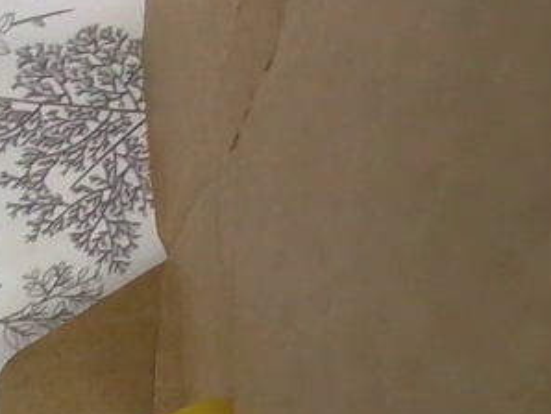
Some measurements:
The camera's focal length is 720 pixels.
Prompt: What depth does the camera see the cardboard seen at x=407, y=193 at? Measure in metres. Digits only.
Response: 0.052

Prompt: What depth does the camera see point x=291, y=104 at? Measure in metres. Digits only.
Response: 0.078

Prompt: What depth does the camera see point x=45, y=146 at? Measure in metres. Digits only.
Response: 0.163

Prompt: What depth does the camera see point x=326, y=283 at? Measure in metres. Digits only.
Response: 0.064

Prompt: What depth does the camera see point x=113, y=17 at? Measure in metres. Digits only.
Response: 0.175

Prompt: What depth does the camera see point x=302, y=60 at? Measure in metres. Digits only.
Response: 0.075

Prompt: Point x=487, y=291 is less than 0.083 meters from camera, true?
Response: Yes.

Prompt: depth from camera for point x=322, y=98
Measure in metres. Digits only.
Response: 0.069

